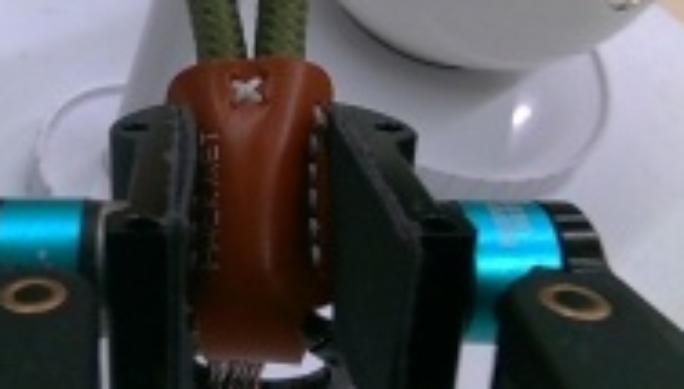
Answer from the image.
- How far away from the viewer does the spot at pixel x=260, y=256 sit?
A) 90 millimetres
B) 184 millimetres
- A)
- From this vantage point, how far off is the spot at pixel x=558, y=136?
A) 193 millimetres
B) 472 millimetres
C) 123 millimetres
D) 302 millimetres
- D)
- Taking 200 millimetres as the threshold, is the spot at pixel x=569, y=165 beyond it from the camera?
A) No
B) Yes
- B)
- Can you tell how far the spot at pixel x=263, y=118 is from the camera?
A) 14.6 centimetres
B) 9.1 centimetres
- B)
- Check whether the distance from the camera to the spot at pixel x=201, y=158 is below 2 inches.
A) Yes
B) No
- B)
